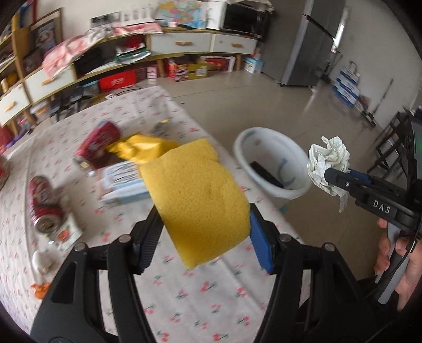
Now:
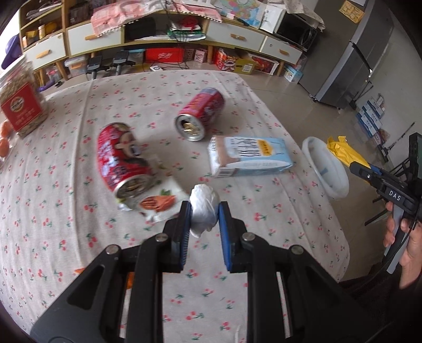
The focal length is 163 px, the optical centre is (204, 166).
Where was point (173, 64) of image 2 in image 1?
[126, 87]
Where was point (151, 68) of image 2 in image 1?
[106, 97]
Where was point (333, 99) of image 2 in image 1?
[301, 79]
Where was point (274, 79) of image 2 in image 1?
[235, 75]
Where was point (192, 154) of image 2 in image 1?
[91, 189]
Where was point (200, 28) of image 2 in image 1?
[144, 45]
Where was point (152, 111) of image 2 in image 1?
[70, 154]
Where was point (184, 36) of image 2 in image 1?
[129, 58]
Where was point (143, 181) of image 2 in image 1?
[52, 219]
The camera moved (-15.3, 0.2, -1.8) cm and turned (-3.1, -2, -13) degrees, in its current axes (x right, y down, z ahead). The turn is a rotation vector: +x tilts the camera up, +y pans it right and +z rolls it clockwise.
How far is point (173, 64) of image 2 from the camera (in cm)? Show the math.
Same point in image 1: (126, 87)
Lens distortion: too large to triangulate
Depth by eye ≈ 98.0 cm
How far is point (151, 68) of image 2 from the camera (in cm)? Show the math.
Same point in image 1: (106, 97)
Lens distortion: too large to triangulate
Depth by eye ≈ 89.4 cm
